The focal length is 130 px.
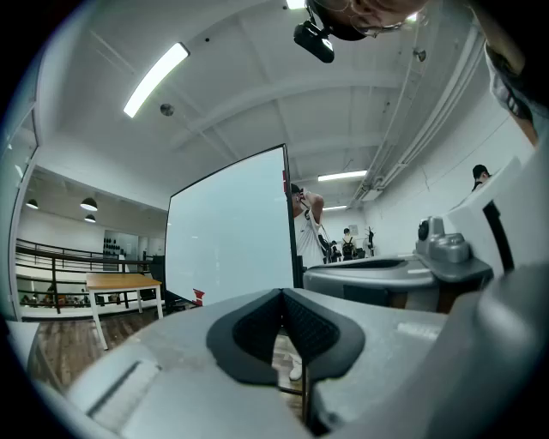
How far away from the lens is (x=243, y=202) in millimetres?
668

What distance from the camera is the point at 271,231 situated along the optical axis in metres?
0.568

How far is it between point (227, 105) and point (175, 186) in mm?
3045

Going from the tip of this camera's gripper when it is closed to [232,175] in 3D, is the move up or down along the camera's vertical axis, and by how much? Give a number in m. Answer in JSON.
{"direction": "up", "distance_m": 0.334}

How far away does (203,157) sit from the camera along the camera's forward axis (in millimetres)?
2721

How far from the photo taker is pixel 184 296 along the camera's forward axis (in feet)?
2.457

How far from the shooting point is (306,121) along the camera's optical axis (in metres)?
2.333

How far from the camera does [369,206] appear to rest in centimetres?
442.4

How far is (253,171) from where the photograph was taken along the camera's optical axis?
68.2cm

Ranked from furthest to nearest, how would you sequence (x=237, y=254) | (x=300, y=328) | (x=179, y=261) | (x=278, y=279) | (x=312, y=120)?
(x=312, y=120)
(x=179, y=261)
(x=237, y=254)
(x=278, y=279)
(x=300, y=328)

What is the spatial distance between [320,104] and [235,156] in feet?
7.624

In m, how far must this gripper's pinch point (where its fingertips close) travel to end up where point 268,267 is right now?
0.458

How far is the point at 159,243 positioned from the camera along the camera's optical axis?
3.421m

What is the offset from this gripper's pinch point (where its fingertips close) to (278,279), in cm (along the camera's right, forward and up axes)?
(-0.1, 40.1, -19.2)

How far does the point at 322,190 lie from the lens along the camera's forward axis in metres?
4.485

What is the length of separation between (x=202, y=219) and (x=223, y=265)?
354 mm

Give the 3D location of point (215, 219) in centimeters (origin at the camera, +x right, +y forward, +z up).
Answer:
(-36.4, 73.0, 0.8)

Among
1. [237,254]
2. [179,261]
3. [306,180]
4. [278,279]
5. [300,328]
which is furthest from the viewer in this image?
[306,180]

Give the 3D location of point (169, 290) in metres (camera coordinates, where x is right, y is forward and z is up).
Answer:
(-0.924, 0.847, -0.596)

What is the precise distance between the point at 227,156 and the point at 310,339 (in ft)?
11.347

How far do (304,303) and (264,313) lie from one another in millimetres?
28

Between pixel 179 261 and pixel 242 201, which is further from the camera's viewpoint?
pixel 179 261

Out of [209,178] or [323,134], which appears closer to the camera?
[209,178]

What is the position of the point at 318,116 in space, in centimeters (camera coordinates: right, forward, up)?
(88.2, 221.0, 221.6)

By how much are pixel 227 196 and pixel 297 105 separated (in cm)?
258.7

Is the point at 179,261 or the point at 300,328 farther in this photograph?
the point at 179,261

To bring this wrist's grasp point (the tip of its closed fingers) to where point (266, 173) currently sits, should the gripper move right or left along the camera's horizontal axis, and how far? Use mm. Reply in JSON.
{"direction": "left", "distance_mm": 61}
